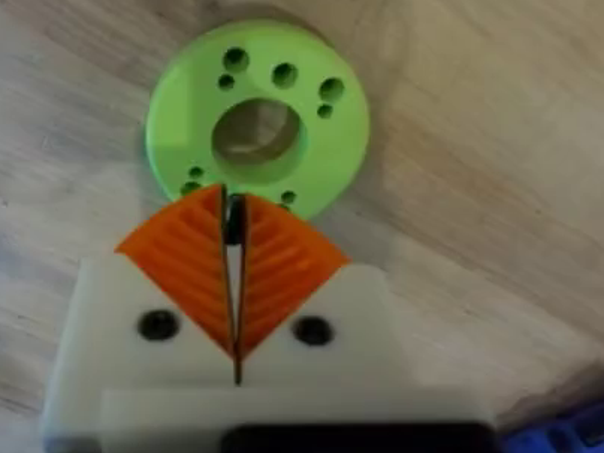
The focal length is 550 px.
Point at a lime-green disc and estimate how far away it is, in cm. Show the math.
Pixel: (256, 60)
Edges: (151, 99), (368, 131)
Size in the image = √((368 - 151)² + (131 - 99)²) = 219 px
Real size ≈ 8.6 cm
Distance from the camera = focal length · real size / size in the image = 550 · 8.6 / 219 = 21.6 cm
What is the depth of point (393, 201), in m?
0.258
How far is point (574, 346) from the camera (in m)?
0.315
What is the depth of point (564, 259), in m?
0.282
